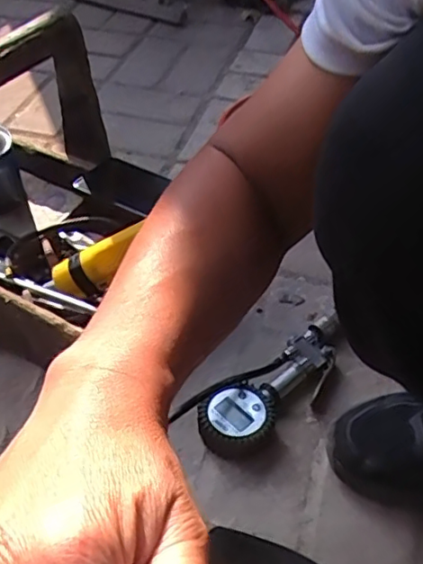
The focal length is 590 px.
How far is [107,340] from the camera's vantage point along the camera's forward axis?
0.837 ft

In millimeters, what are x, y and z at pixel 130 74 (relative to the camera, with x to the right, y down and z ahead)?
(-150, -378, 1092)

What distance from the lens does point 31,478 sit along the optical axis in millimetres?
191

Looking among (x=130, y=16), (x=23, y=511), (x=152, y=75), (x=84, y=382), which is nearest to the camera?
(x=23, y=511)

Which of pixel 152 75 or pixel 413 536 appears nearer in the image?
pixel 413 536

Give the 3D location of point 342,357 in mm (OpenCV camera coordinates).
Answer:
(143, 84, 647)

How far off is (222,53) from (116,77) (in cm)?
21.3

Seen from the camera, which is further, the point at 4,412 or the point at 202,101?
the point at 202,101

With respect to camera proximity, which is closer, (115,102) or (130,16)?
(115,102)

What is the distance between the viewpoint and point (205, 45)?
1169 millimetres

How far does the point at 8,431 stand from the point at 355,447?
0.342 meters

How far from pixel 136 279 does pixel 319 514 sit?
13.47 inches

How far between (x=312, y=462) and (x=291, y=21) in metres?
1.016

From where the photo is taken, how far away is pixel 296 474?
555 millimetres

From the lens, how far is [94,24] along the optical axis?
1.207 meters

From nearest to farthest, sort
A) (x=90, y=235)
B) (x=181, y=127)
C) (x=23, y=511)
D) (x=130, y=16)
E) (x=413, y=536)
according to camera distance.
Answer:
(x=23, y=511)
(x=413, y=536)
(x=90, y=235)
(x=181, y=127)
(x=130, y=16)

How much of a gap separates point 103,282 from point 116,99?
0.500 metres

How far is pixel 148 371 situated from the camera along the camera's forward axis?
0.240 metres

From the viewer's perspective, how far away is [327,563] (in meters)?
0.496

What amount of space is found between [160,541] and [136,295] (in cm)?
12.8

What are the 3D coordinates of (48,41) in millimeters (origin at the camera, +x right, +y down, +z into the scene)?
(-164, -239, 595)

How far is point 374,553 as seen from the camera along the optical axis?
1.654 feet

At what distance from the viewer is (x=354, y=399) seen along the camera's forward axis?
61.6 cm
